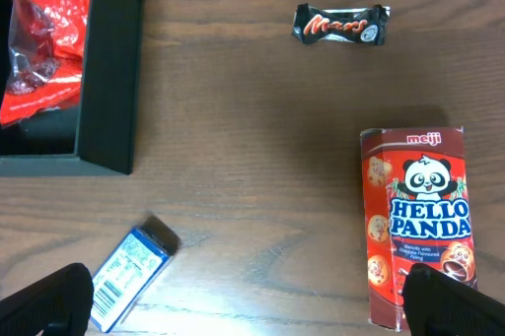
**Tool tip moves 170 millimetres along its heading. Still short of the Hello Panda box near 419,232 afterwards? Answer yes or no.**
no

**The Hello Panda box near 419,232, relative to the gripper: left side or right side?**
That's right.

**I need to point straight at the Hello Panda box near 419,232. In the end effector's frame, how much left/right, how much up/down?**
Go 119 millimetres right and 59 millimetres down.

